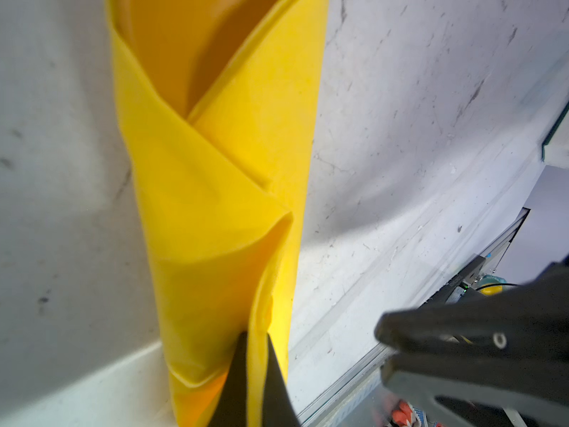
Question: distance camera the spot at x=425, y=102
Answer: I'd say 5.3 inches.

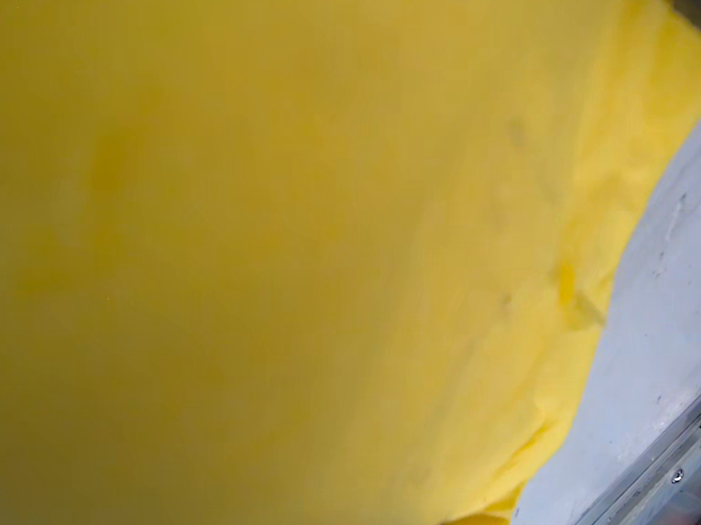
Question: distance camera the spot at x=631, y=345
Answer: I'd say 4.7 inches.

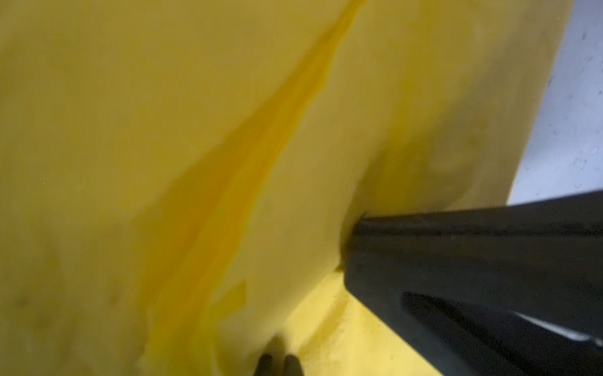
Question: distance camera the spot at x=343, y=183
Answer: I'd say 3.1 inches.

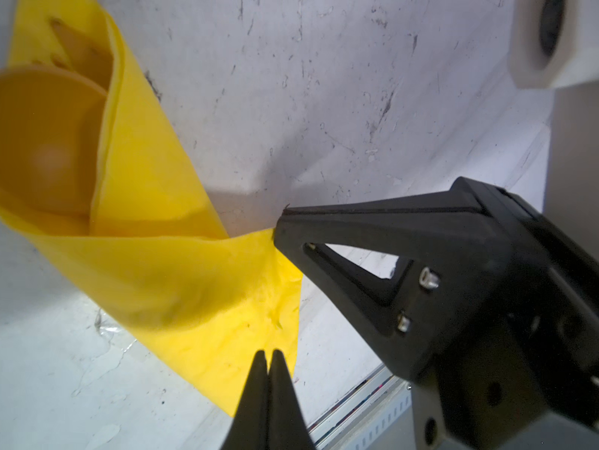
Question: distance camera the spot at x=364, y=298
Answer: I'd say 4.7 inches.

